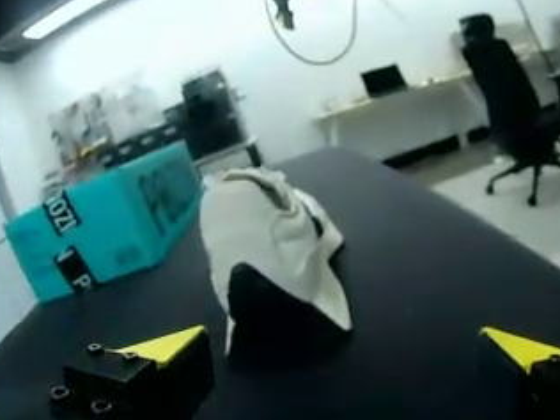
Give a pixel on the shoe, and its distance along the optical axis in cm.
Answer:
(277,261), 22.4 cm

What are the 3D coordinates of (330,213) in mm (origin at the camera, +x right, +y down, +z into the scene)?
(68, 5, 502)

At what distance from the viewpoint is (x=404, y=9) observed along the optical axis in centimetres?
296.5

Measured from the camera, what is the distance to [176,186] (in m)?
0.734

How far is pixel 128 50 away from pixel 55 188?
1537 mm

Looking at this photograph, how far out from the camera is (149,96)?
116.96 inches

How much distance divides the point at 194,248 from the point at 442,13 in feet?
11.390

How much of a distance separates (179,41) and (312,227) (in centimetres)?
334.1

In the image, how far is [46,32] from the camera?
2.853 meters

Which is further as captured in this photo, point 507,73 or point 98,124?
point 98,124

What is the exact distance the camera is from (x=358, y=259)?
0.342 meters

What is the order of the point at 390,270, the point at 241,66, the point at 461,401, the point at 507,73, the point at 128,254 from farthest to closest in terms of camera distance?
the point at 241,66
the point at 507,73
the point at 128,254
the point at 390,270
the point at 461,401

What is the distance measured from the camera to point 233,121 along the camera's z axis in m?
2.864

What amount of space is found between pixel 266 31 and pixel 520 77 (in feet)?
7.230

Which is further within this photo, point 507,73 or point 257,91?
point 257,91

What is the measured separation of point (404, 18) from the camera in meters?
2.985

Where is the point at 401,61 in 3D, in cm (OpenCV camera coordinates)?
(107.2, -135.9, 308.5)

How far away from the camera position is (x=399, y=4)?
116.28 inches
